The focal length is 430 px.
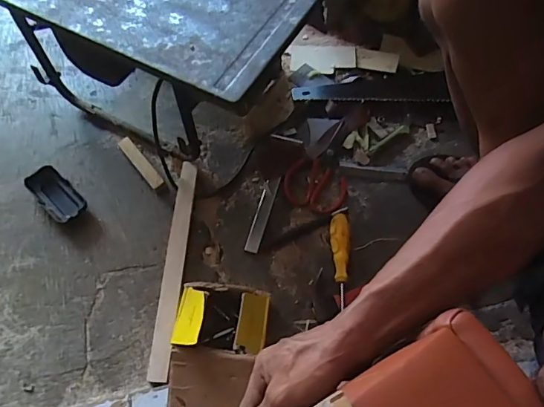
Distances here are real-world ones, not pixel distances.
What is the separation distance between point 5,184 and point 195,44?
420 mm

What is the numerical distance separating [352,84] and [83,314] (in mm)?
584

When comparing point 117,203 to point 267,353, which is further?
point 117,203

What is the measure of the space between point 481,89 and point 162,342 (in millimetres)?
482

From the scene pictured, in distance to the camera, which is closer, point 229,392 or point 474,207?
point 474,207

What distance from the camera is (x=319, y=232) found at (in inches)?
25.82

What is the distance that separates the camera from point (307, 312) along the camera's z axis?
1.998 feet

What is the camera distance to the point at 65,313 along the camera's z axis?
610 mm

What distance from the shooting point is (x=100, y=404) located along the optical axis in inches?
21.44

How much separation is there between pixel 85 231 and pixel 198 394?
0.30 meters

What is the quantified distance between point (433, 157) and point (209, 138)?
376 mm

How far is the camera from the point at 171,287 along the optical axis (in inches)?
24.10

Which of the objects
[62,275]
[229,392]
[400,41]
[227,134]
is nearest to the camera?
[229,392]

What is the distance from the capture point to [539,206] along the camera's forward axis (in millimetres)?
344

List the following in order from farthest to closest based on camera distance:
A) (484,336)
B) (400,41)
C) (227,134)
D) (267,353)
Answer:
(400,41)
(227,134)
(267,353)
(484,336)

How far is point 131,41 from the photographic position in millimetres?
510

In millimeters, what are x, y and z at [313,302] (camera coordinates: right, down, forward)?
(58, 139, 604)

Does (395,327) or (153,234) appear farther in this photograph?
(153,234)

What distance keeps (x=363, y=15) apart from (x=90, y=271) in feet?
2.24

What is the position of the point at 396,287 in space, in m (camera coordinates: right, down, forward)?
(0.104, 0.070, 0.357)

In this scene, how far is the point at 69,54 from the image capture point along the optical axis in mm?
588

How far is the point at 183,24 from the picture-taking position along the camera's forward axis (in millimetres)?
527

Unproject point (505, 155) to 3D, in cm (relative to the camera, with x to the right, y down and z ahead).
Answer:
(19.6, -4.0, 36.0)
